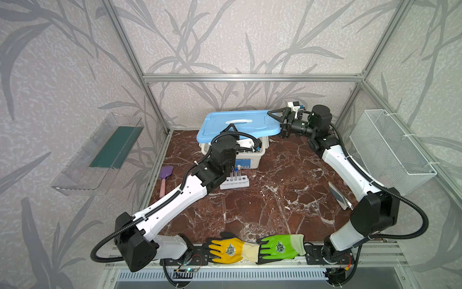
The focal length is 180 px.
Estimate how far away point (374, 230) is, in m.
0.462
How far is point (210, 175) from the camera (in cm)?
51.5
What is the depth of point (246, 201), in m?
0.919
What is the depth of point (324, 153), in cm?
58.3
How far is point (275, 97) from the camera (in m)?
1.099
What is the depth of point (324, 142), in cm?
59.0
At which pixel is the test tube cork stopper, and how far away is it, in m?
(239, 166), 0.862 m
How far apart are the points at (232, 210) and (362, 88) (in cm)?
96.3
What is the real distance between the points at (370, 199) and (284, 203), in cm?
51.3
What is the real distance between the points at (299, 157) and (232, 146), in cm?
71.1
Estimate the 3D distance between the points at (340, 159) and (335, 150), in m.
0.036
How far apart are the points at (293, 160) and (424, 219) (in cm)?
68.5
